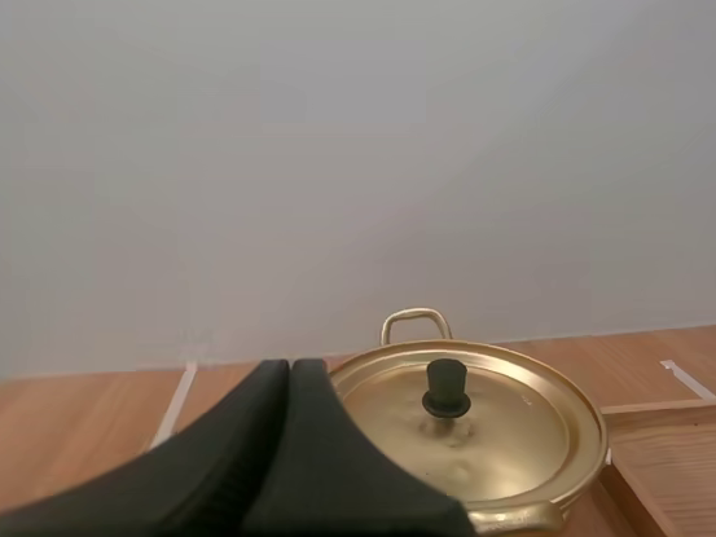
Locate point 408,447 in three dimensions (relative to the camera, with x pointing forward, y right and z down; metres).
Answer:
(0.273, 0.027, 0.097)

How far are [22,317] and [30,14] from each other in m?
0.277

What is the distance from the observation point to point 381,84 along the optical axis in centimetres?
43.0

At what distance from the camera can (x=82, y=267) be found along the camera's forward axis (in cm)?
47.3

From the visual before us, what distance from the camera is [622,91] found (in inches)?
17.42

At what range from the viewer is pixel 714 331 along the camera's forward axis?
51.9 cm

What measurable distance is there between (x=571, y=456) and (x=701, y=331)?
0.356 metres

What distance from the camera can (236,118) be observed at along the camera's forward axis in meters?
0.433

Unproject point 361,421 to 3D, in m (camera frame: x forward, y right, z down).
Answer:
(0.300, 0.002, 0.091)

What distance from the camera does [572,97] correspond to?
44.2cm

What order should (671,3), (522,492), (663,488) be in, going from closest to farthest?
(522,492) < (663,488) < (671,3)

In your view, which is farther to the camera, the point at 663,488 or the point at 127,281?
the point at 127,281

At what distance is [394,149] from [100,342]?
34.7 cm

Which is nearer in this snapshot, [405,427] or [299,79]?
[405,427]

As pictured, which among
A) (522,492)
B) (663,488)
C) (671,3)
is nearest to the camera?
(522,492)

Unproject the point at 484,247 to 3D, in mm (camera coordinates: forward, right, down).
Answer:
(488, 122, -20)

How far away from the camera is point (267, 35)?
411 mm

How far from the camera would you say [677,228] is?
491 millimetres

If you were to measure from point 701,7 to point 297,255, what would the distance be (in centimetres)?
40.8

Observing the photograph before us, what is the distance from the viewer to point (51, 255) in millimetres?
467

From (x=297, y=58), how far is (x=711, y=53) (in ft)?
1.176

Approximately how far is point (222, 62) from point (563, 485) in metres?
0.390
